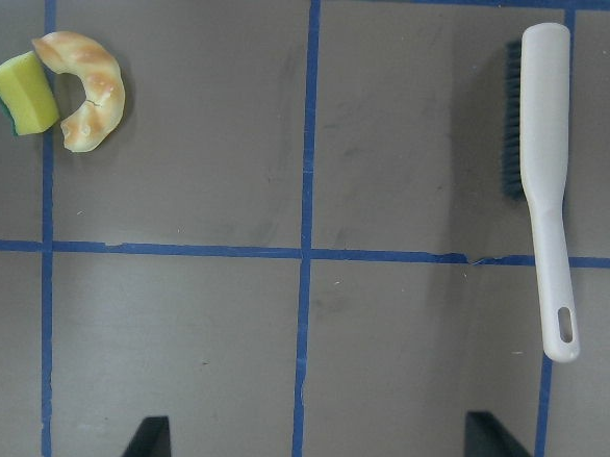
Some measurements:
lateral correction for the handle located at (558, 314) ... Right.
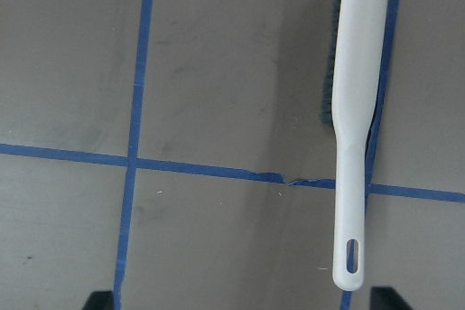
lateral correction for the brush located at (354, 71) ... Right.
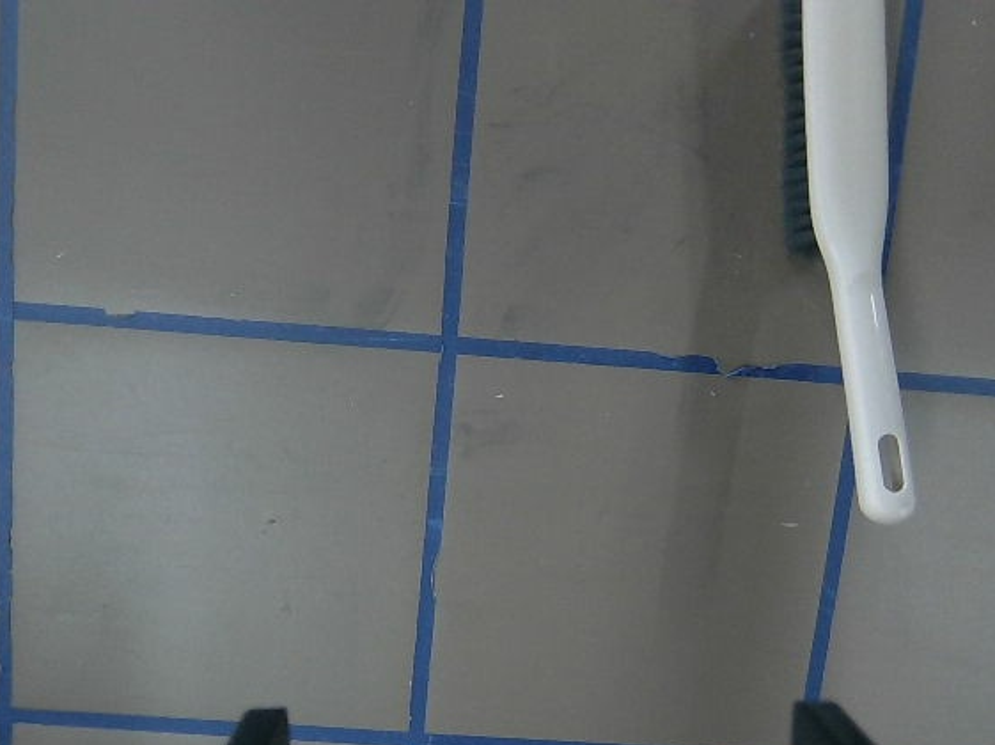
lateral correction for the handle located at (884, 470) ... Right.
